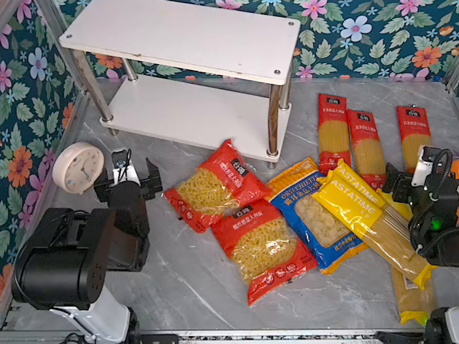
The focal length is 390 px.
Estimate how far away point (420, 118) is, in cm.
111.1
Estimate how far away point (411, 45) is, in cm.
116.0
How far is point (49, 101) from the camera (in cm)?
110.1
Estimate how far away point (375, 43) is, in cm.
116.5
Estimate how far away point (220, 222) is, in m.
0.90
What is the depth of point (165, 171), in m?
1.03
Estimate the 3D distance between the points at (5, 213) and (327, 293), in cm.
76.1
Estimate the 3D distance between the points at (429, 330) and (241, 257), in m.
0.38
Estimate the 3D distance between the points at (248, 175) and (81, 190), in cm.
42.2
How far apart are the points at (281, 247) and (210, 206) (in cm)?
19.3
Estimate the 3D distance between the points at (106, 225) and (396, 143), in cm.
82.7
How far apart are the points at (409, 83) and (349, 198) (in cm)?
54.4
